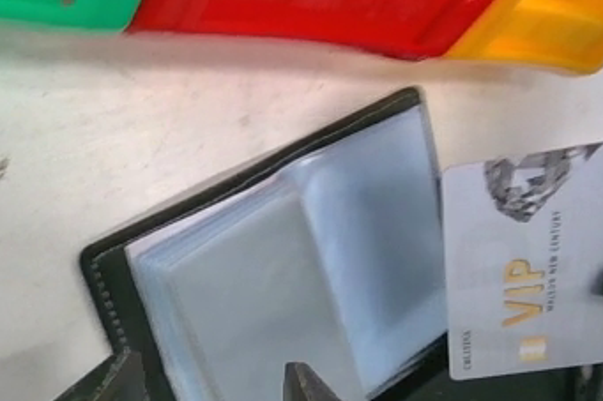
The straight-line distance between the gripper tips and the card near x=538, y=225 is 11.5 cm.
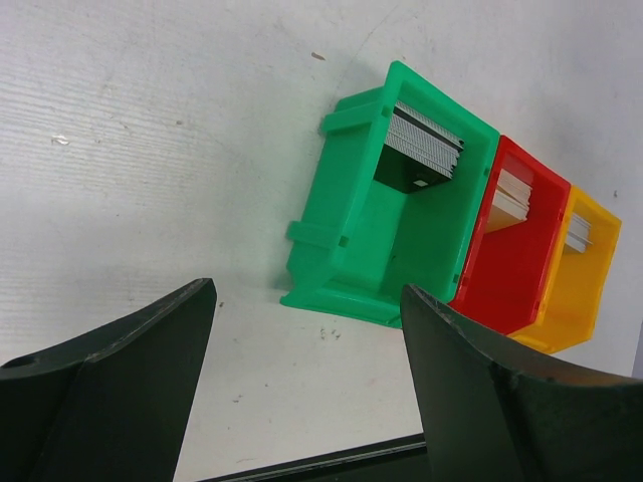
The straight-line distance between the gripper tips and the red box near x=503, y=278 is 32.0 cm.
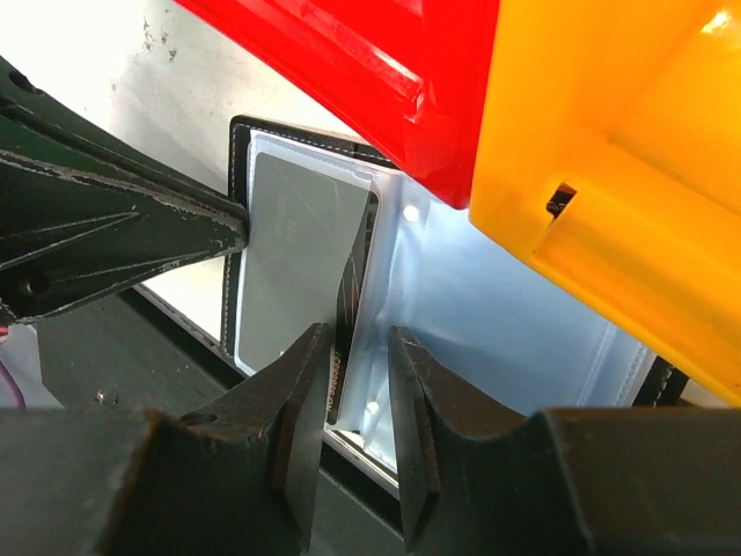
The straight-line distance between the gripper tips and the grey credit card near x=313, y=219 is 4.1 cm.
